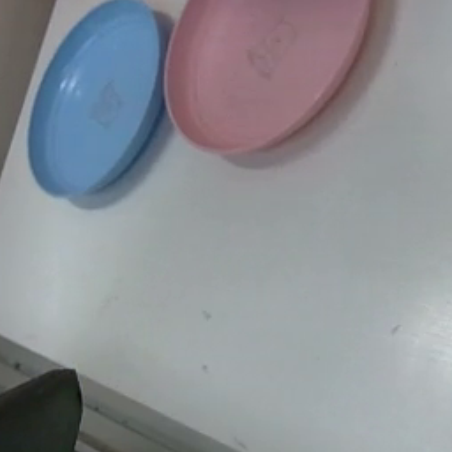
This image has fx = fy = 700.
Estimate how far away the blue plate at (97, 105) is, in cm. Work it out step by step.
Actual size ≈ 19.6 cm
Edge pixels: (53, 192), (146, 6)
Size in pixels = √((146 - 53)² + (192 - 6)²) = 208 px
Distance = focal length · actual size / size in pixels = 700 · 19.6 / 208 = 66.0 cm
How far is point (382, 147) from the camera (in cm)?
44.9
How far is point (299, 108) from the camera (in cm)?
50.2
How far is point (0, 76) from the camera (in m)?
0.808
